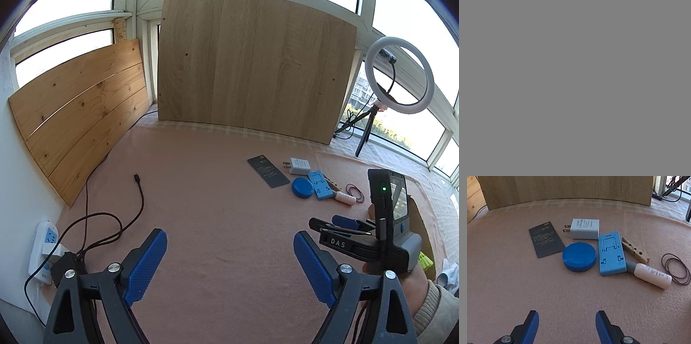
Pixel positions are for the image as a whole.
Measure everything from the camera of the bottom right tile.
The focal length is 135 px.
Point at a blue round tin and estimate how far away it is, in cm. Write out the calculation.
Pixel: (579, 256)
Edges: (562, 257), (596, 257)
Apparent size = 596 - 562 = 34 px
Physical size ~ 4.9 cm
Depth = focal length * physical size / apparent size = 135 * 4.9 / 34 = 19.5 cm
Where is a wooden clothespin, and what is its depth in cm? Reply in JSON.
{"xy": [636, 252], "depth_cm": 17.8}
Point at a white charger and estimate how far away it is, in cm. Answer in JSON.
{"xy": [584, 228], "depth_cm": 20.7}
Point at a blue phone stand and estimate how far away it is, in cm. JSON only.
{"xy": [612, 254], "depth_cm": 18.4}
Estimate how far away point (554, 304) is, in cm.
17.3
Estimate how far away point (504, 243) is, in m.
0.265
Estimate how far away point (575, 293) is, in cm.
17.6
